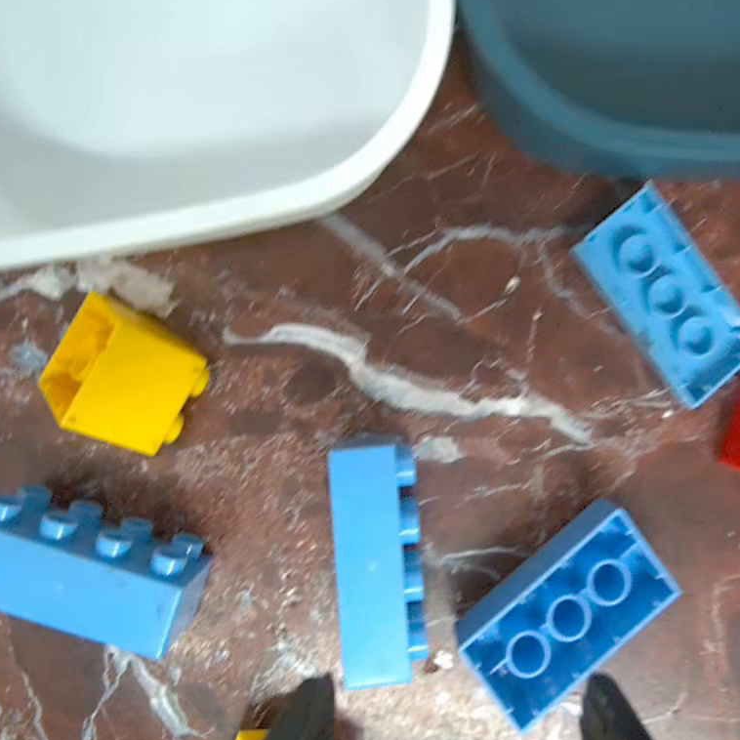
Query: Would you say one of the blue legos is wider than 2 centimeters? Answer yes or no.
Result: Yes
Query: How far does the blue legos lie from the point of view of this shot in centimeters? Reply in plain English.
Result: The depth is 20.5 centimeters.
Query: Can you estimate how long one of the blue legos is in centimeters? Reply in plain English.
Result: Looks like 6.4 centimeters.
